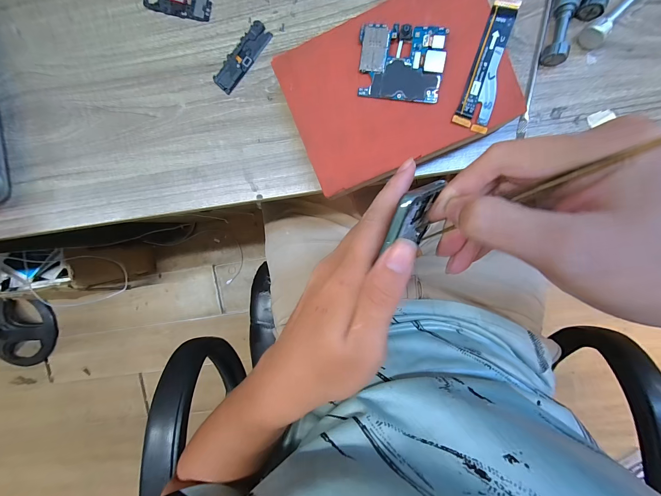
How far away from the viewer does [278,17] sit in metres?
0.251

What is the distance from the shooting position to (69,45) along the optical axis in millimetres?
269

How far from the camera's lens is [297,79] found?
0.215m

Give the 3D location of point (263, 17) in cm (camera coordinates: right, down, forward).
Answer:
(-6.0, -20.7, 25.2)

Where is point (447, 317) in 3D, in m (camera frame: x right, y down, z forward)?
(0.150, 0.089, 0.362)

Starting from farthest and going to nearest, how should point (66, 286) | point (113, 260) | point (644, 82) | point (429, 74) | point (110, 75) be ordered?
point (113, 260) > point (66, 286) > point (110, 75) > point (644, 82) > point (429, 74)

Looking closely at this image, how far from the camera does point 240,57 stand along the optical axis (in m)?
0.255

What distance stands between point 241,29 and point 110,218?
0.219m

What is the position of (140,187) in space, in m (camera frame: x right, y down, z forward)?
(-0.187, -0.059, 0.277)

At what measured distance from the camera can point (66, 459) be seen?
114.8 cm

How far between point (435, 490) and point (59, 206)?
0.421m

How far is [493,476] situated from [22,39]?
0.558m

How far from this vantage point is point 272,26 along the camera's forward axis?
253 mm

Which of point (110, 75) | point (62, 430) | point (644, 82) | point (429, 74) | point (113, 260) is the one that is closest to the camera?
point (429, 74)

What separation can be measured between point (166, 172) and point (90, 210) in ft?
0.302

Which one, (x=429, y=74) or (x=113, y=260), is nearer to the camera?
(x=429, y=74)

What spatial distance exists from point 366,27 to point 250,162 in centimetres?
14.2

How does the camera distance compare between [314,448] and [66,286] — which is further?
[66,286]

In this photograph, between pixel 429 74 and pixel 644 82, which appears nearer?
pixel 429 74

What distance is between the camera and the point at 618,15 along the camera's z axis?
0.728 ft

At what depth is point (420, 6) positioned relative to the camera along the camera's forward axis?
0.663 ft

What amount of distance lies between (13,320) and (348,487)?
151.8cm

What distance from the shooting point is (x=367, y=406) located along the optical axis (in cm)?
27.5
